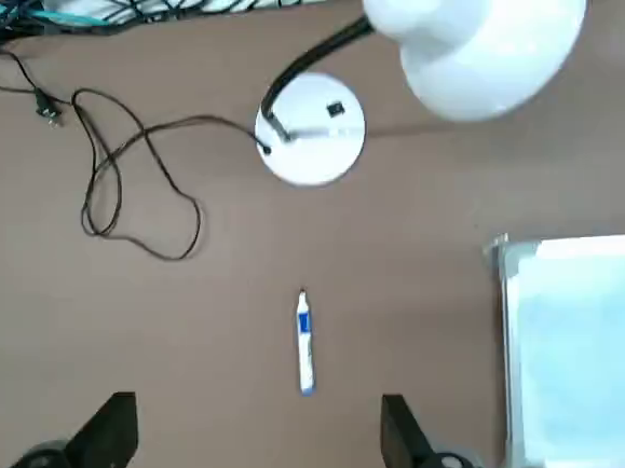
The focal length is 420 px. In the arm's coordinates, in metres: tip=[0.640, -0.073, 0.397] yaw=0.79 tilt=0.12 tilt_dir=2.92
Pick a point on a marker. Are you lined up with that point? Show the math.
Marker: pixel (307, 377)
Spot straight below the gripper: (301, 296)
Gap right in the image ≈ 0.006 m
Gap up in the image ≈ -0.105 m
Image right, in the arm's axes = (cos(yaw), sin(yaw)) = (cos(0.79), sin(0.79)) = (0.704, 0.710)
Image up, in the arm's axes = (-sin(yaw), cos(yaw)) = (-0.710, 0.704)
Move = gap right × image right + gap up × image up = 0.006 × (0.704, 0.710) + (-0.105) × (-0.710, 0.704) = (0.079, -0.070) m
Target = tip + move = (0.640, -0.073) + (0.079, -0.070) = (0.719, -0.143) m
Distance to move = √(0.079² + (-0.070)²) = 0.106 m
Lined up (within 0.02 m)? 0.106 ≥ 0.02, so no
